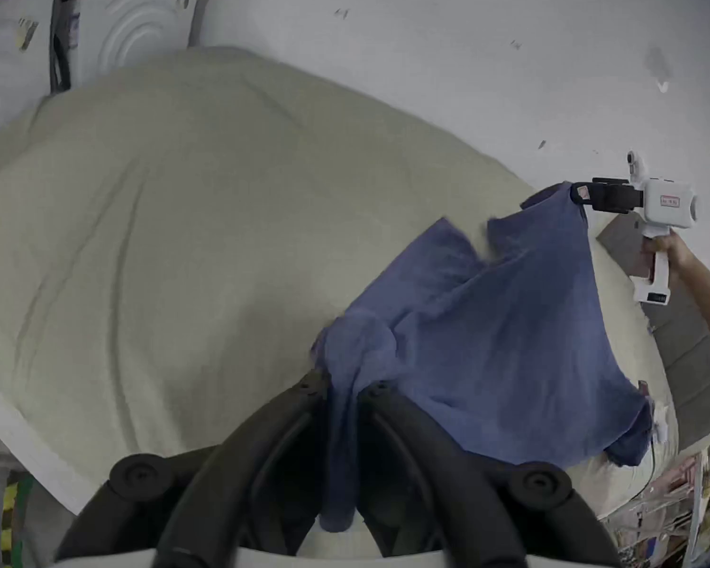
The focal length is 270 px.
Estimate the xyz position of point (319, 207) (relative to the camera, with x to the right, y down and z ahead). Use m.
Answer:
(-0.042, -0.090, 0.305)

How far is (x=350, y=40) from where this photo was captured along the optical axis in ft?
2.364

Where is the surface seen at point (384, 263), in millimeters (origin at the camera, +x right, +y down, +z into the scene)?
(33, -23, 295)

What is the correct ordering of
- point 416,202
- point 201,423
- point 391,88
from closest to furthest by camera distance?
point 201,423 < point 416,202 < point 391,88

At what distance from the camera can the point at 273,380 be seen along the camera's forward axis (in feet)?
0.605

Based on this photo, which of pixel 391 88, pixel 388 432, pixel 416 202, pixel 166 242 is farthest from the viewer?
pixel 391 88

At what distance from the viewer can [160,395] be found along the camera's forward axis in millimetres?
143

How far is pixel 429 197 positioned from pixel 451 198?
66 millimetres

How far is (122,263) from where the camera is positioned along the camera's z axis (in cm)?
17.4

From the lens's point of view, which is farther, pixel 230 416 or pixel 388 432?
pixel 230 416

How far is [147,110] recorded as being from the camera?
29.5 cm

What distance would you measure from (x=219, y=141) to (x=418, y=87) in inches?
33.96

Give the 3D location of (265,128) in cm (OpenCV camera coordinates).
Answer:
(-14.5, -25.1, 37.0)

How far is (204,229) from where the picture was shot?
227 mm

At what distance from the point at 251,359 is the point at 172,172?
0.777 ft

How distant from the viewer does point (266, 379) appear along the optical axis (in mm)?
182

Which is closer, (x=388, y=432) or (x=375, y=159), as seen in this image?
(x=388, y=432)

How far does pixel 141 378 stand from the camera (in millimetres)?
142

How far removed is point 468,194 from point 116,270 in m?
0.590

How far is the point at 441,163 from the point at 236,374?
599 millimetres

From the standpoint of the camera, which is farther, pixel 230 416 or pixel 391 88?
pixel 391 88

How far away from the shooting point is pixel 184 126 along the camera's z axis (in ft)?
0.991

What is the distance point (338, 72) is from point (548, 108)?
87.4cm
